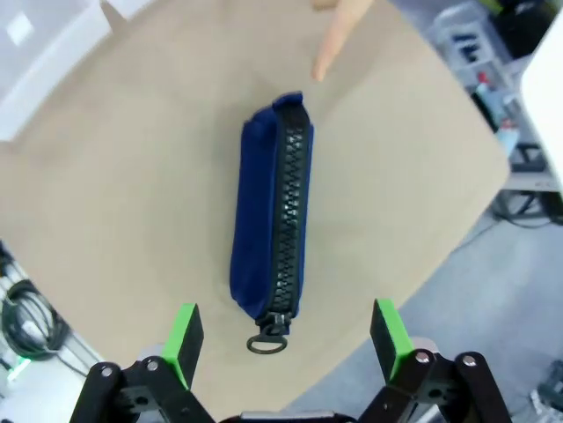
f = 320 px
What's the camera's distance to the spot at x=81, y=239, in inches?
~12.7 in
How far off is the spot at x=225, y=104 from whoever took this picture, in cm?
~33.2 cm
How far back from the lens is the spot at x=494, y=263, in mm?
~1483 mm
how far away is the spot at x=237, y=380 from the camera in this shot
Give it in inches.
~14.3 in
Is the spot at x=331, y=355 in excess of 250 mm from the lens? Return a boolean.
True
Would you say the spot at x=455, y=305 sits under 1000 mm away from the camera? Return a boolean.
False
